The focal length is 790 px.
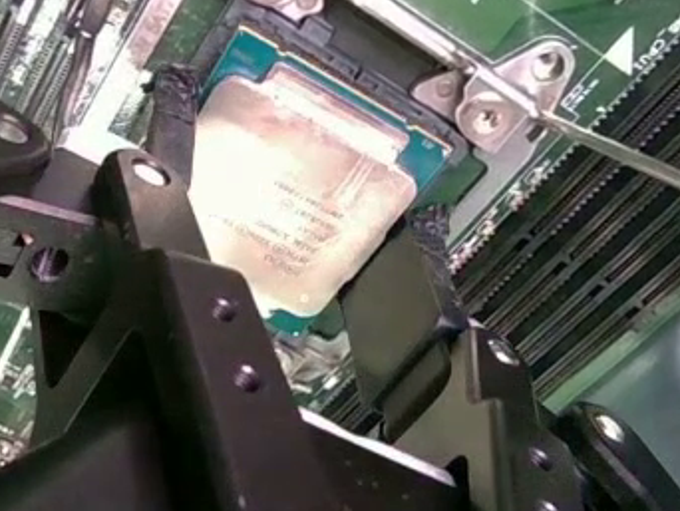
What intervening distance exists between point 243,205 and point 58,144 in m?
0.038

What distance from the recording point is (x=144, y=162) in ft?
0.360

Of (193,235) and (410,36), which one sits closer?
(193,235)

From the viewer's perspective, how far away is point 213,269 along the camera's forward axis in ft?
0.290

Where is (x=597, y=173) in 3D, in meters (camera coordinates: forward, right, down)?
(0.156, 0.048, -0.015)

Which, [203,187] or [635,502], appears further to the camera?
[203,187]

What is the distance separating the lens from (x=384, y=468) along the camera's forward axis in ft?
0.295

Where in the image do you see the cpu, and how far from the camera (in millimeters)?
(295, 197), 145 millimeters

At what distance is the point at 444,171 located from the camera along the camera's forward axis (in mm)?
154

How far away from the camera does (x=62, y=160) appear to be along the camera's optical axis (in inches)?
4.28

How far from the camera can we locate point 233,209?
5.71 inches

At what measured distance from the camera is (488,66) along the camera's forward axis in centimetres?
14.4

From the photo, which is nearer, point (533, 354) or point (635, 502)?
point (635, 502)

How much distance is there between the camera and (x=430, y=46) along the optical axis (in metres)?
0.136

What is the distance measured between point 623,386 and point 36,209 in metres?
0.139

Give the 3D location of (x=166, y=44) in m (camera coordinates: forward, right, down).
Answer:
(0.137, -0.031, -0.038)

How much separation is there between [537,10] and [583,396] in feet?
0.301

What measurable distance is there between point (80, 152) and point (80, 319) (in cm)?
5.2
